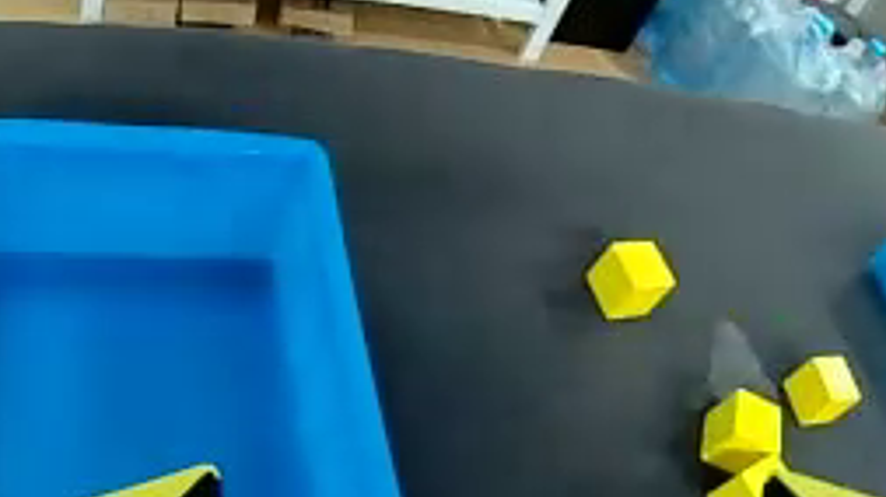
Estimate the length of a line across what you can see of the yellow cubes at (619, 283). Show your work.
Real size ≈ 4.6 cm
Edges: (592, 297), (667, 259)
Size in pixels = √((667 − 592)² + (297 − 259)²) = 84 px
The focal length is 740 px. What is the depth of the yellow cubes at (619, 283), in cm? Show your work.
Distance = focal length × real size ÷ size in pixels = 740 × 4.6 ÷ 84 = 40.5 cm
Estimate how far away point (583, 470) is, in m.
0.325
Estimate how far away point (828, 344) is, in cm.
45.8
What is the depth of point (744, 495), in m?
0.320
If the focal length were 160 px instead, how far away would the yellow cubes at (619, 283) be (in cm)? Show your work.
Distance = focal length × real size ÷ size in pixels = 160 × 4.6 ÷ 84 = 8.8 cm
